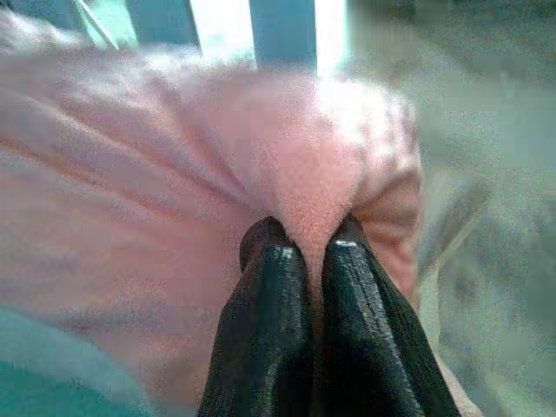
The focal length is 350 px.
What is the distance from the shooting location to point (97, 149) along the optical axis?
0.397 ft

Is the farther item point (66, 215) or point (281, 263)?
point (66, 215)

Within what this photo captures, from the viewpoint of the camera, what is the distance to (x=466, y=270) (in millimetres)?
497

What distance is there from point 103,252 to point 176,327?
0.106ft

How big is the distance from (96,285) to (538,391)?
0.50 metres

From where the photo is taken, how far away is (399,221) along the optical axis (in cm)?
11.2

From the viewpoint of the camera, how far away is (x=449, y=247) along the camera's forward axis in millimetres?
522

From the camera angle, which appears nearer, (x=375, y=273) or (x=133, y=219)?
(x=375, y=273)

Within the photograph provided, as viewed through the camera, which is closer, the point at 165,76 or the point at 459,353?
the point at 165,76

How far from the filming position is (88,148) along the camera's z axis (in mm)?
121

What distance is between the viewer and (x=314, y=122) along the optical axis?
107mm

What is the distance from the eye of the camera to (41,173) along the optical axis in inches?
4.70

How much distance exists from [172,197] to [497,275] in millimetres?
515

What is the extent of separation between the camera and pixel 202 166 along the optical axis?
0.11m

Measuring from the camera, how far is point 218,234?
104mm

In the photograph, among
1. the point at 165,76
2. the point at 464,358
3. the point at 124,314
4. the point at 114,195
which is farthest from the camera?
the point at 464,358

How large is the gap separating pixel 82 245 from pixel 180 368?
0.05 m

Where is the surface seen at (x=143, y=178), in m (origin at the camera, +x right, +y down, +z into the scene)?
(-0.044, -0.009, 0.115)

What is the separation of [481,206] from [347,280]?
585 millimetres

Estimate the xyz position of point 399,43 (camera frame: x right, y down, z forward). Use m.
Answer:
(0.297, -0.400, 0.856)

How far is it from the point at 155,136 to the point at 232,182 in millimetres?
38

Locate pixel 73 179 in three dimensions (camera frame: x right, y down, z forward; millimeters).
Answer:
(-69, -9, 118)

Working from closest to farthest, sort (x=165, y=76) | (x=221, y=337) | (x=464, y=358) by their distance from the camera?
(x=221, y=337) → (x=165, y=76) → (x=464, y=358)
